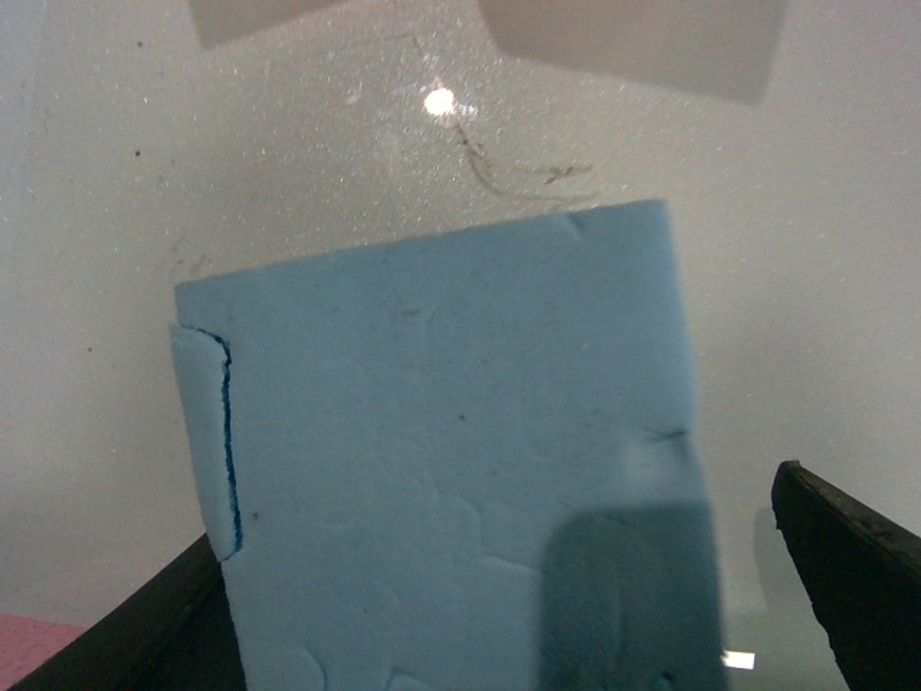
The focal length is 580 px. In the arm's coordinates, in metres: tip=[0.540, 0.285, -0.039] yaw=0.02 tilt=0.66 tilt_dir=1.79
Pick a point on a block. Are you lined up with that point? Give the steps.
Block: pixel (446, 477)
Spot straight below the gripper: (506, 481)
Offset right in the picture ≈ -0.004 m
Offset up in the picture ≈ 0.004 m
Picture right, in the arm's axes = (cos(yaw), sin(yaw)) = (cos(0.02), sin(0.02)) = (1.000, 0.020)
Picture up, in the arm's axes = (-sin(yaw), cos(yaw)) = (-0.020, 1.000)
Move = offset right * picture right + offset up * picture up = -0.004 * (1.000, 0.020) + 0.004 * (-0.020, 1.000) = (-0.004, 0.004) m
Target = tip + move = (0.540, 0.285) + (-0.004, 0.004) = (0.536, 0.289) m
Distance to move = sqrt((-0.004)^2 + 0.004^2) = 0.006 m
Lined up (within 0.02 m)? 0.006 < 0.02, so yes
